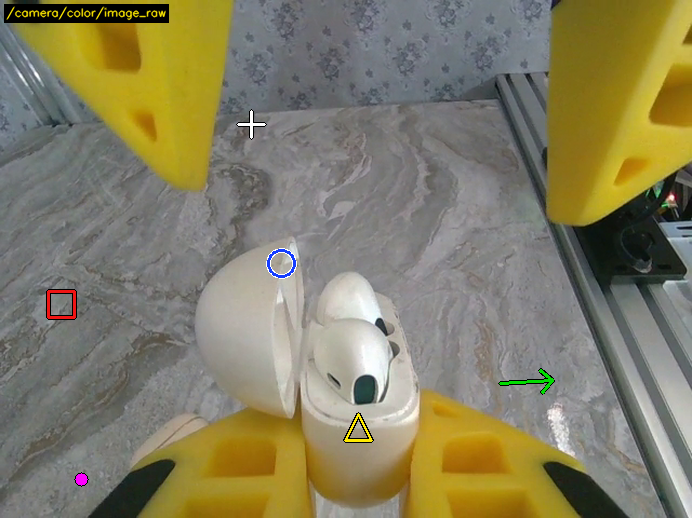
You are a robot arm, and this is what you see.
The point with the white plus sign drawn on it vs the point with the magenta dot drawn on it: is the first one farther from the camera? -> Yep
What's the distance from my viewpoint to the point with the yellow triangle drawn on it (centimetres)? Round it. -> 6
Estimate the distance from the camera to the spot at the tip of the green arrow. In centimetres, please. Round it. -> 30
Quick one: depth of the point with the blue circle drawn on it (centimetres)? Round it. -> 7
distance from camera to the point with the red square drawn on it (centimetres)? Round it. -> 39
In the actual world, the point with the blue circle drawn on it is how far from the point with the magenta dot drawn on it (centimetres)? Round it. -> 30
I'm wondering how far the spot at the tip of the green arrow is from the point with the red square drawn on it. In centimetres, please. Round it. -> 42
